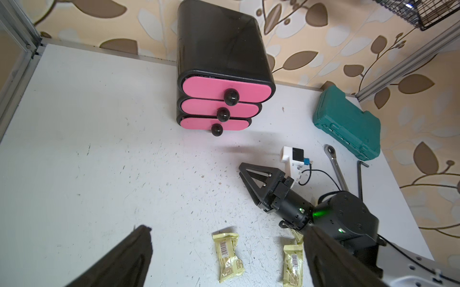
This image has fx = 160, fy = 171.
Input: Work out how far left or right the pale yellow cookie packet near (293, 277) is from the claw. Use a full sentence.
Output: I need to move sideways to line up with the pale yellow cookie packet near (293, 277), and the move is 13.6 cm to the right.
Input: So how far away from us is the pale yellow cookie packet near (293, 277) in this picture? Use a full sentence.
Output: The estimated depth of the pale yellow cookie packet near (293, 277) from the camera is 34.2 cm.
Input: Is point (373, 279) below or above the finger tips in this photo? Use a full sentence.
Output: Point (373, 279) appears below the finger tips in the photo.
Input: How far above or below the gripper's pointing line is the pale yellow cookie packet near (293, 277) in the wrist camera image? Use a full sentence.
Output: The TCP, moving up or down in the tool frame to center on the pale yellow cookie packet near (293, 277), needs to go 30.7 cm down.
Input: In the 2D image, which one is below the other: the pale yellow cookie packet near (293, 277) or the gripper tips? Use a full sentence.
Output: In the 2D image, the pale yellow cookie packet near (293, 277) is below the gripper tips.
